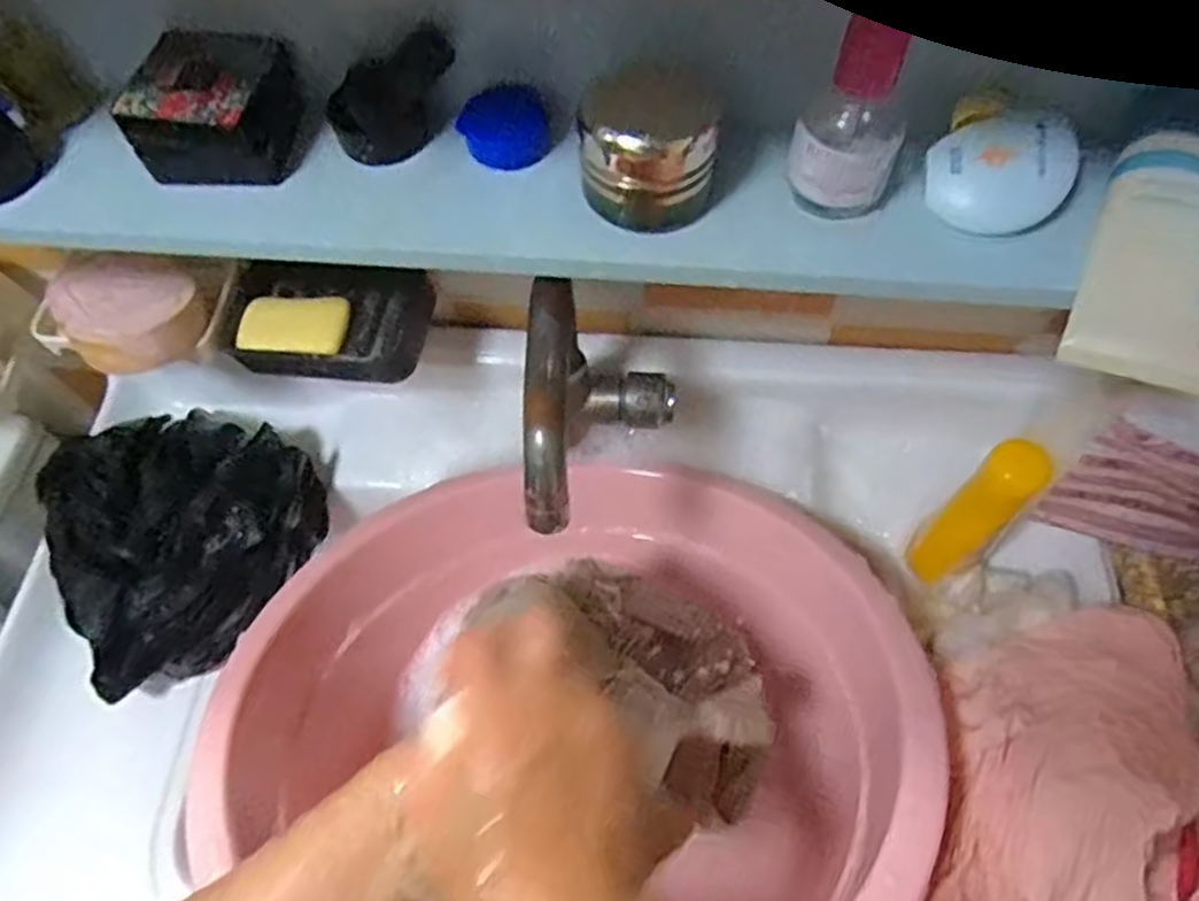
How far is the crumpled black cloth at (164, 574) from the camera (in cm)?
58.4
